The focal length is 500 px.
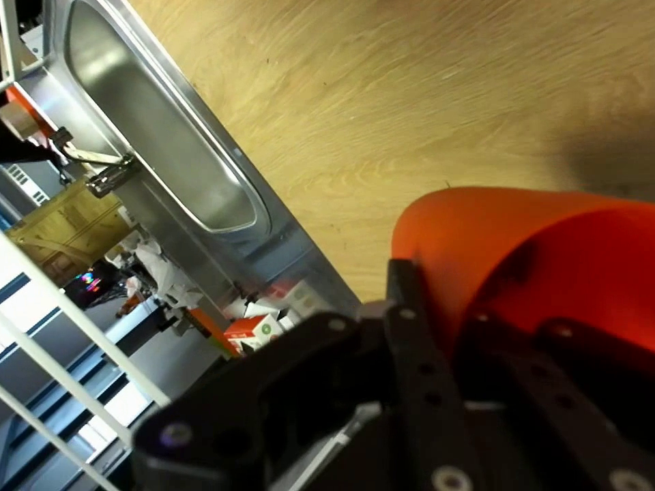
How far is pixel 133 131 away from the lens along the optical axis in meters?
0.84

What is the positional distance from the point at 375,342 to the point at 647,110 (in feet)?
0.84

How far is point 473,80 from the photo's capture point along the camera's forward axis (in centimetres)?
34.6

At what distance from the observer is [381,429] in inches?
3.55

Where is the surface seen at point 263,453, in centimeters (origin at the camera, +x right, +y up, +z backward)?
(-1.1, -3.7, -8.8)

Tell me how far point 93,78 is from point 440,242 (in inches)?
31.43

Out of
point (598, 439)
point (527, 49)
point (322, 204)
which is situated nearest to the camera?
point (598, 439)

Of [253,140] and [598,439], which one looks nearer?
[598,439]

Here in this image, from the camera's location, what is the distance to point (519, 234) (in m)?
0.13

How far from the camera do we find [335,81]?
17.07 inches

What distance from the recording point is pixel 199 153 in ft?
2.41

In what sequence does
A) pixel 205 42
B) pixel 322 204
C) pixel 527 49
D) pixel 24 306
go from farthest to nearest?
pixel 24 306 > pixel 322 204 > pixel 205 42 > pixel 527 49

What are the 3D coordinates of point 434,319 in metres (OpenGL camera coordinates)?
(0.029, -0.020, -0.139)

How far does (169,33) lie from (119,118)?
34.0cm

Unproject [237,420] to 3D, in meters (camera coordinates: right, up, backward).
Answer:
(-0.016, -0.031, -0.089)

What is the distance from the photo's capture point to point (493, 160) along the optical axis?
38.5cm

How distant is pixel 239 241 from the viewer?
2.961 ft

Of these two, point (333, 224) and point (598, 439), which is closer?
point (598, 439)

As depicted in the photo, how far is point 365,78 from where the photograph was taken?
409 millimetres

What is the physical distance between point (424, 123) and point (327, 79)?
0.10 metres

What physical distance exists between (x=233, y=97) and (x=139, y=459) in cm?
52.4

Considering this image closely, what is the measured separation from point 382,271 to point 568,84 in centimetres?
35.2

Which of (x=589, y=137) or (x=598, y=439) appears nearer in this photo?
(x=598, y=439)
